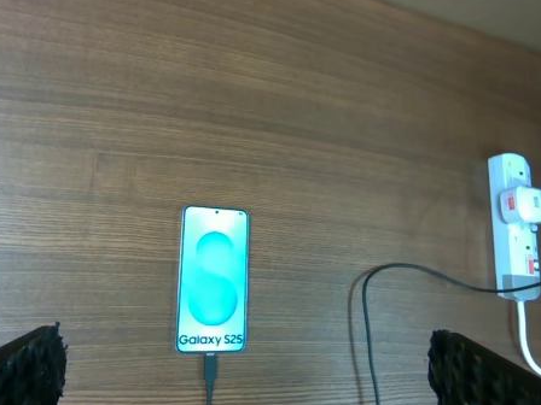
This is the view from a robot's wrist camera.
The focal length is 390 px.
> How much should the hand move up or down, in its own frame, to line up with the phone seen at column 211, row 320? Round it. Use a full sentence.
In the gripper frame, the vertical correction needed to align with the phone seen at column 211, row 320 is 20cm down.
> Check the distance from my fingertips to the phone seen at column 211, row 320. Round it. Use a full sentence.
The phone is located 31cm from the end effector's fingertips.
